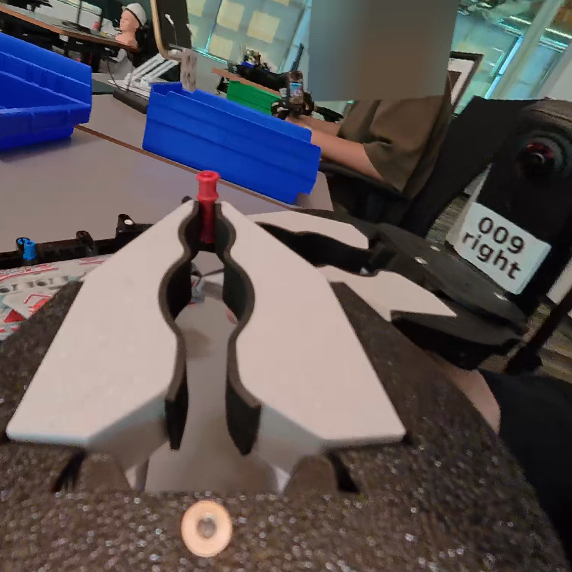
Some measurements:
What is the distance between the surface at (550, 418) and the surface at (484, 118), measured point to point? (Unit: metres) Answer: 1.192m
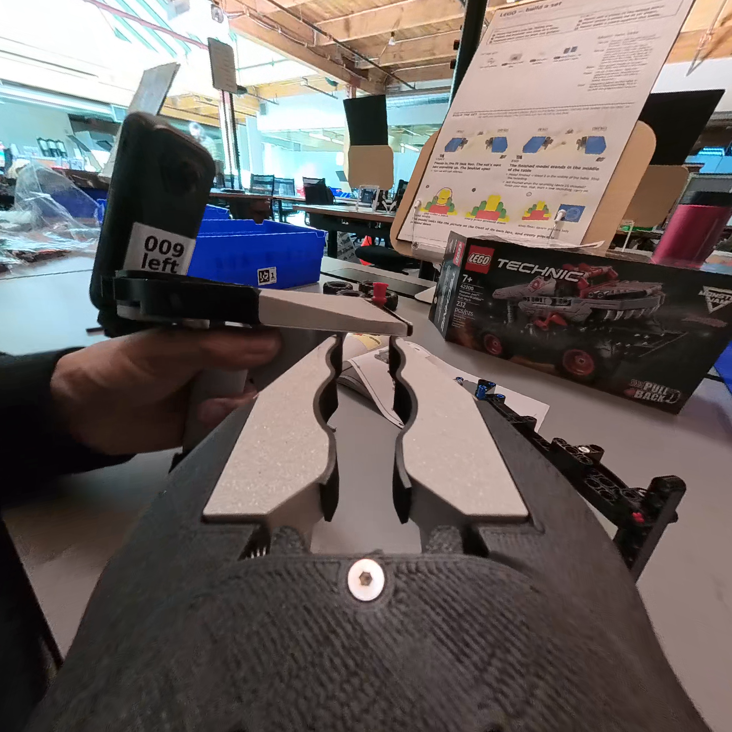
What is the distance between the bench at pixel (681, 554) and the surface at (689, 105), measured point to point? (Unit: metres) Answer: 1.628m
